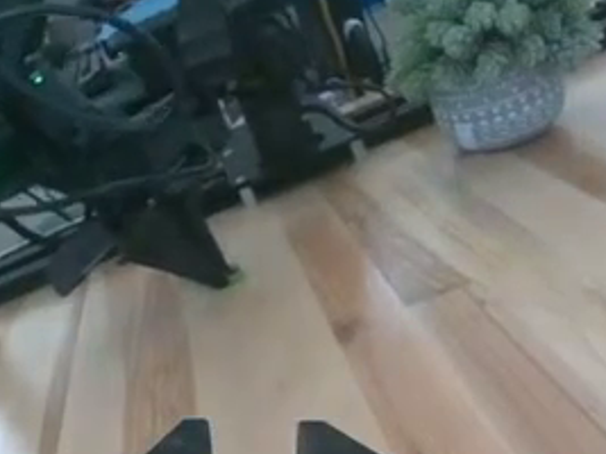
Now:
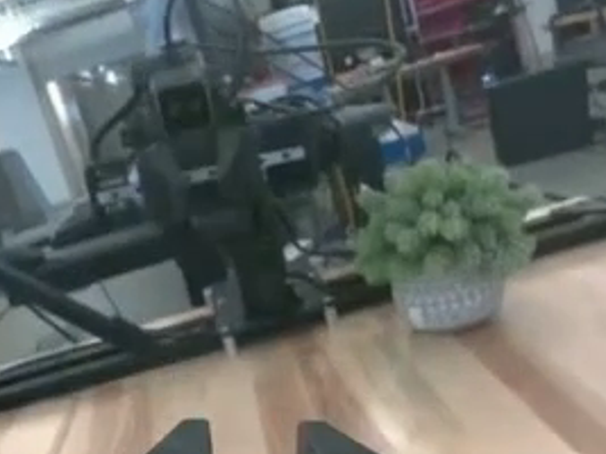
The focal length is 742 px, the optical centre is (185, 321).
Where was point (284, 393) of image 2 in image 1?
[323, 237]
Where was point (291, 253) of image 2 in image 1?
[301, 87]
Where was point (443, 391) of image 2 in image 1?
[513, 210]
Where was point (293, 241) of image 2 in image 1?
[300, 75]
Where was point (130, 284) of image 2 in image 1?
hidden
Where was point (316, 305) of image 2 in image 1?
[340, 140]
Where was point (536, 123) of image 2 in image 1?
out of view
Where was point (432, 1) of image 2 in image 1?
out of view
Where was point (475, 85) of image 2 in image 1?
out of view
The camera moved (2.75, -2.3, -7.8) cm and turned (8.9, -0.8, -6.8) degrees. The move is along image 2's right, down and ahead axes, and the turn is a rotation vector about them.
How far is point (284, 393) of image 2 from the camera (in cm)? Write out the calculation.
Match in image 1: (323, 237)
Lens distortion: small
Corrected for the turn = (323, 237) rotated by (-8.9, 0.8, 6.8) degrees = (335, 370)
Shift in x = 335 - 284 = 51 px
Pixels from centre = 335 - 185 = 150 px
Depth = (focal length * move right - pixels from centre * move ahead) / shift = (742 * 2.75 - 150 * (-7.8)) / 51 = (2040.5 - (-1170)) / 51 = 3210.5 / 51 = 63.0 cm
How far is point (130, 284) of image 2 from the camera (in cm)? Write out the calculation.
Match in image 1: hidden, so can't triangulate
Depth by eye ≈ 127.9 cm
